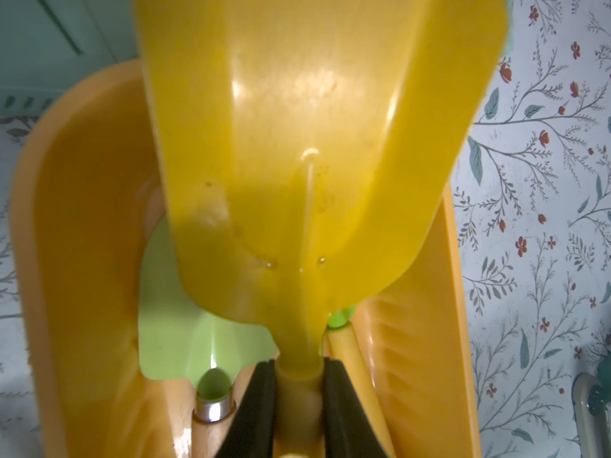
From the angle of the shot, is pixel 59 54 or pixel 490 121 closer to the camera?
pixel 59 54

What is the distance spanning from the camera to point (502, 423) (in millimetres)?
234

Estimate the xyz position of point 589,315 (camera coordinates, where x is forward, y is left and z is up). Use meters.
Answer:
(0.285, -0.301, -0.086)

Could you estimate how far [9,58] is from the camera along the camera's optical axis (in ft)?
0.268

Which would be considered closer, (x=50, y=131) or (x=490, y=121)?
(x=50, y=131)

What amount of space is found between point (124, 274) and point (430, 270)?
152 mm

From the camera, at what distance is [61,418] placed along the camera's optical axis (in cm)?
7.1

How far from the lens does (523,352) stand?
24.6 centimetres

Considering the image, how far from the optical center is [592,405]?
0.267 meters

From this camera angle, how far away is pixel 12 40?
0.075 meters

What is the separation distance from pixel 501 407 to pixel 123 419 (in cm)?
29.2

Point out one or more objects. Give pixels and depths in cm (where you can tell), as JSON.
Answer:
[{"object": "mint file rack", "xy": [8, 39], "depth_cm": 7.4}, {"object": "yellow shovel", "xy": [306, 158]}, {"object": "storage box", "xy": [60, 199], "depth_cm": 7.9}]

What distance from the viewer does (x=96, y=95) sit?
0.244 ft

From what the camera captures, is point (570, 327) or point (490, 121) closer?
point (490, 121)

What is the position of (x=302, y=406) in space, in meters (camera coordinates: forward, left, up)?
(0.074, 0.001, -0.048)

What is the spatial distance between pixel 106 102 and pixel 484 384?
309mm

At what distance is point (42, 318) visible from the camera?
0.227 feet

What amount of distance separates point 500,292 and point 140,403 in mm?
279
